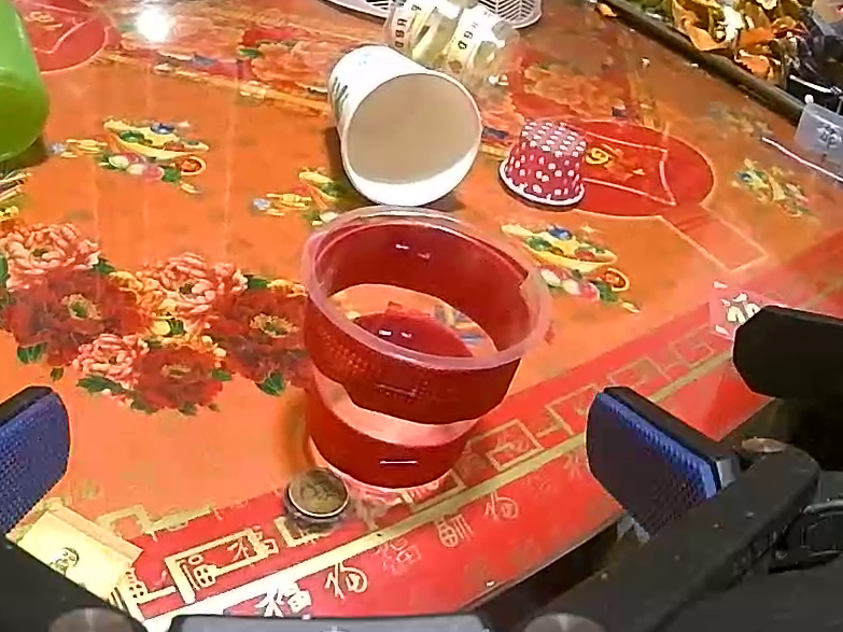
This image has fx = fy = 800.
Operator: If you traced a finger across the picture starting from its right side, would it hit the small bronze coin at (314, 494) after the red dotted paper cupcake liner?
Robot: Yes
Operator: If this photo were mirrored horizontally, which would appear on the right, the white paper cup or the red dotted paper cupcake liner?
Robot: The white paper cup
Operator: If the camera's far clipping plane were pulled steadily inward, which of the small bronze coin at (314, 494) or the white paper cup would get clipped first?
Robot: The white paper cup
Operator: If the white paper cup and the small bronze coin at (314, 494) were towed in a line straight toward the camera, would the white paper cup be in front?
Robot: No
